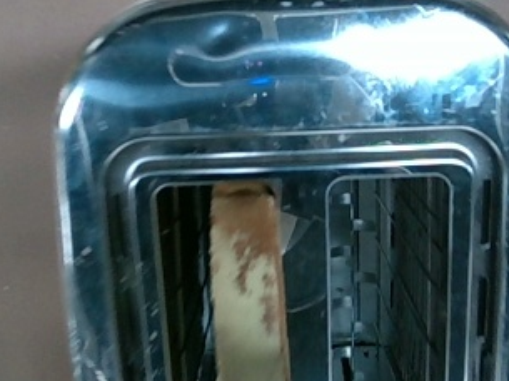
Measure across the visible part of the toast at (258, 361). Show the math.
Real span: about 2.1 cm
Edges: (216, 364), (289, 359)
Apparent span = sqrt((289 - 216)^2 + (364 - 359)^2) = 73 px
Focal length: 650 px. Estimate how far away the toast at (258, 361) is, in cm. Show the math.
Depth = focal length * real span / apparent span = 650 * 2.1 / 73 = 18.7 cm
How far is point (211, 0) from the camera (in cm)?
18.9
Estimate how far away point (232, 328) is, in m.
0.178
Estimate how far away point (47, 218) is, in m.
0.385
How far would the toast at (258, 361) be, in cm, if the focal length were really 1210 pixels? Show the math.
Depth = focal length * real span / apparent span = 1210 * 2.1 / 73 = 34.8 cm
